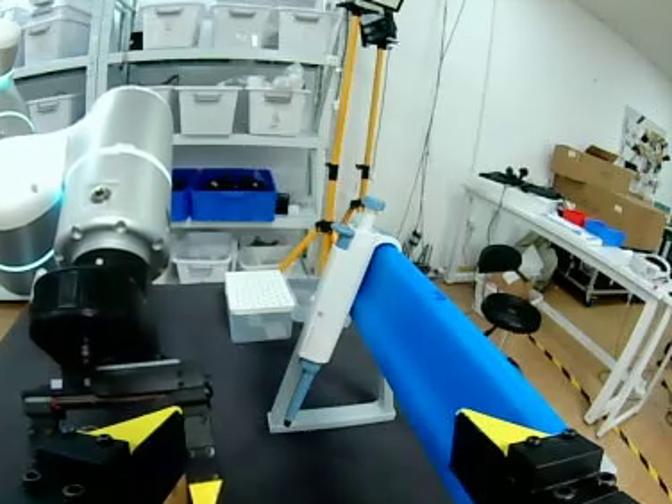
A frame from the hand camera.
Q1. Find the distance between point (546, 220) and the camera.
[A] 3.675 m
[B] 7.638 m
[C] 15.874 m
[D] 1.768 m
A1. D

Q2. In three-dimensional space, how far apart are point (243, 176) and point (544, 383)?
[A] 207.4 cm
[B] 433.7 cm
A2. A

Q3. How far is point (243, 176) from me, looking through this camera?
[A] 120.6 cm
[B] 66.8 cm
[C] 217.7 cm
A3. C

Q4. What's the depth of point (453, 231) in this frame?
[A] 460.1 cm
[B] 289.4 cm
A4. B

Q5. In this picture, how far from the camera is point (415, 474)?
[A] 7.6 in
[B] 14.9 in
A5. B

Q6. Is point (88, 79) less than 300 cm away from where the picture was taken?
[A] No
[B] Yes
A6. B

